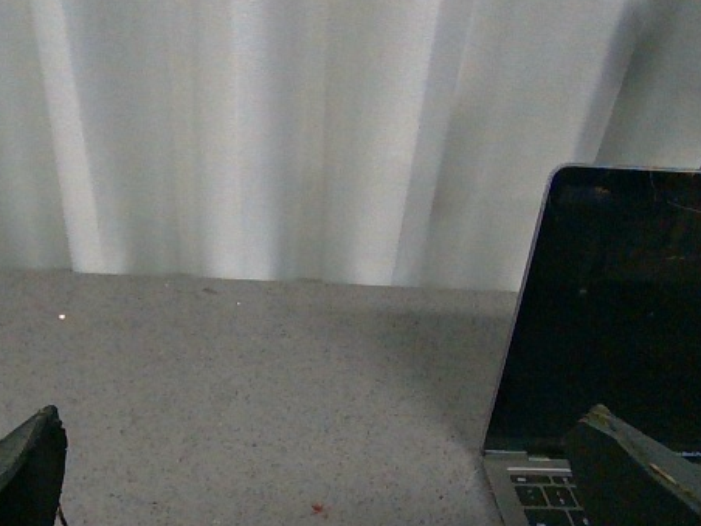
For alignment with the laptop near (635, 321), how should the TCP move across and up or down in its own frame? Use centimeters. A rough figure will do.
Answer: right by 22 centimeters, down by 13 centimeters
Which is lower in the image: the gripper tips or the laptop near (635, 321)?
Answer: the gripper tips
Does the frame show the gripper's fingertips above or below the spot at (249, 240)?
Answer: below
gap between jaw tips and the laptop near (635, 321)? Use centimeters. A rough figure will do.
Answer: 35 centimeters
